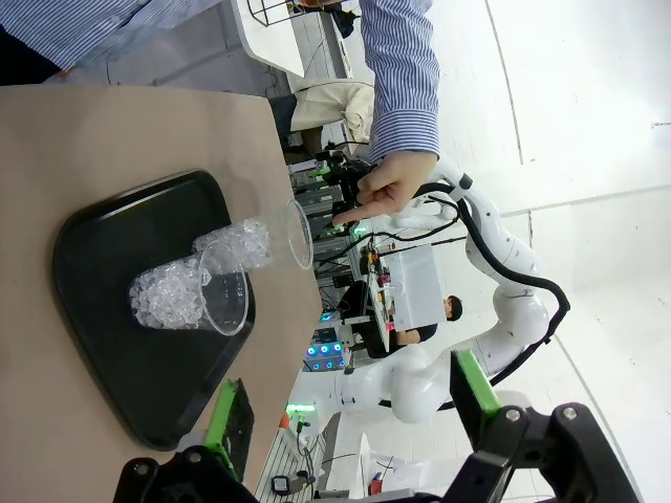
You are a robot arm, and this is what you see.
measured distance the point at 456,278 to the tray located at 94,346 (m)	4.32
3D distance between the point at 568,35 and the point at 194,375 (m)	4.36
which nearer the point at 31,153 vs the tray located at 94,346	point at 31,153
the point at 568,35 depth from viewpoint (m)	2.87
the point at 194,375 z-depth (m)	0.45
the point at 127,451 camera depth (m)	0.31
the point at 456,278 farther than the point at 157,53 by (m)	2.65
